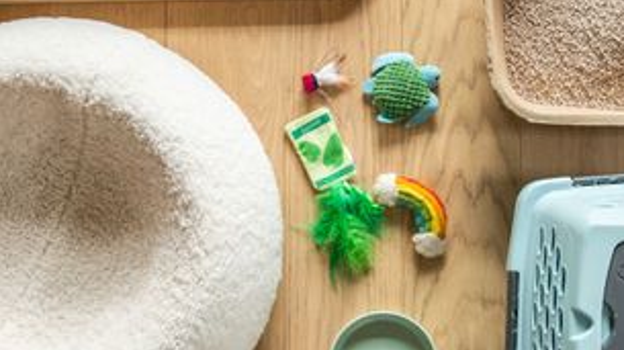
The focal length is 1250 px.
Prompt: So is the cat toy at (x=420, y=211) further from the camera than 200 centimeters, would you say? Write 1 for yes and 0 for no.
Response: 0

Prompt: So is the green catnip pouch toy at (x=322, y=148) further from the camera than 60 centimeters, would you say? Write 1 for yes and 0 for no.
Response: 1

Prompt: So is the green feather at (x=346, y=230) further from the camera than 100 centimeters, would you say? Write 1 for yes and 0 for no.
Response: 1

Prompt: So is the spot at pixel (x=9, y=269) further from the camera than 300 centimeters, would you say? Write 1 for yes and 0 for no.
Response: 0

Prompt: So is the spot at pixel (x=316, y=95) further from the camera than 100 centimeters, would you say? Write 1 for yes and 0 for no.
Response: 1

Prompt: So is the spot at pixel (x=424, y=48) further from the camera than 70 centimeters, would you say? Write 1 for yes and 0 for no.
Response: 1

